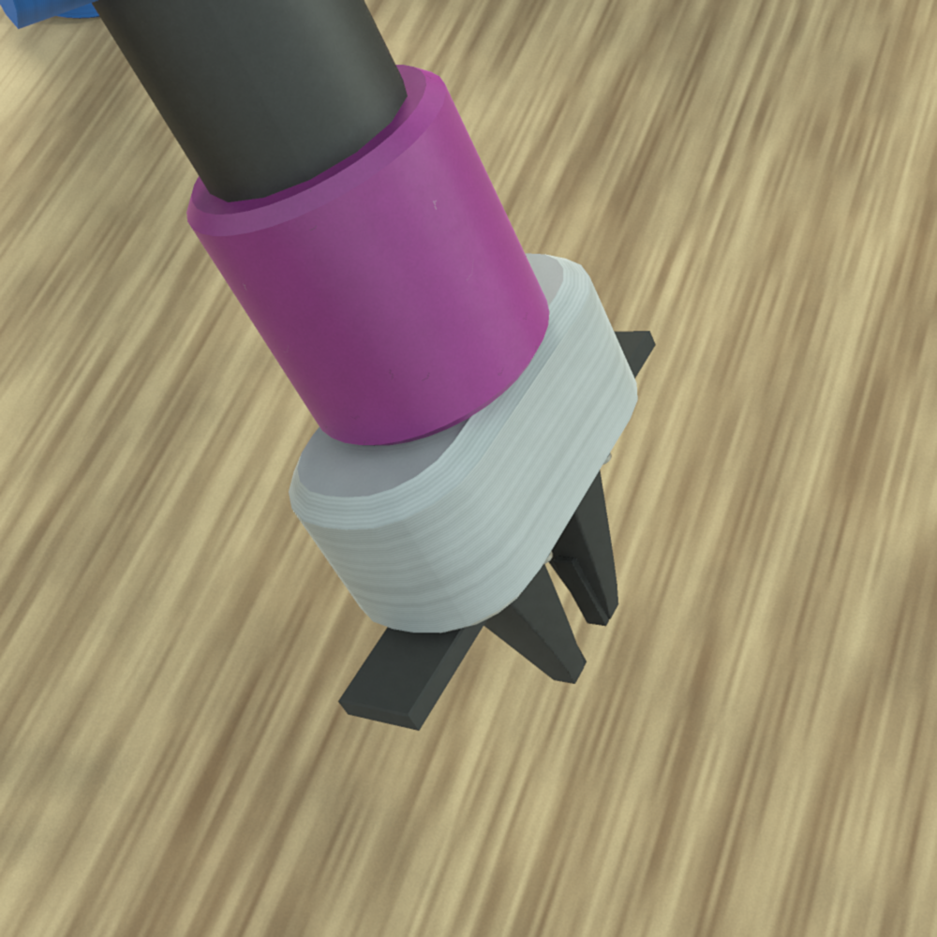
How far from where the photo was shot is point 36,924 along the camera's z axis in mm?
401

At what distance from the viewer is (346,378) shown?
0.883 feet

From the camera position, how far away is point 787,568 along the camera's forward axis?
46.1cm

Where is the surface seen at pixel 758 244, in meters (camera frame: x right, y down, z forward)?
(0.120, -0.093, 0.533)

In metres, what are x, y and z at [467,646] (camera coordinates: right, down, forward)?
(0.000, 0.041, 0.299)

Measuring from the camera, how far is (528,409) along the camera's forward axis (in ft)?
0.943

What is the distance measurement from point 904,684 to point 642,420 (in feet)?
0.440

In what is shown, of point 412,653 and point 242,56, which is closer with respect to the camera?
point 242,56

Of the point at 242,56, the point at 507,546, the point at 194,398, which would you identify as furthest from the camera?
the point at 194,398

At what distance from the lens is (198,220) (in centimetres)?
26.1

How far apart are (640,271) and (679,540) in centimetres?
12.2

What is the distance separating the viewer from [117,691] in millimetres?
438

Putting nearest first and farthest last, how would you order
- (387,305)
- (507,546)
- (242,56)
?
(242,56), (387,305), (507,546)

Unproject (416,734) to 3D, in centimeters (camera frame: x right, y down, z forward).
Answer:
(-1.7, 8.9, 43.1)

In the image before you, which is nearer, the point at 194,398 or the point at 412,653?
the point at 412,653

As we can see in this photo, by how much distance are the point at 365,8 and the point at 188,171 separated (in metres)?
0.317

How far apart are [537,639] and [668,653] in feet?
0.426

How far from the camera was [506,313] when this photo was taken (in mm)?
273

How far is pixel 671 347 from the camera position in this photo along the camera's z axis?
0.507m

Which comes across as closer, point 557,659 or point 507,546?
point 507,546

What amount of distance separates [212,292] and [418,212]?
0.933 feet

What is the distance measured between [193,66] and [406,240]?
51 mm

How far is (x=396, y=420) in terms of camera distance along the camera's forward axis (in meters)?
0.274
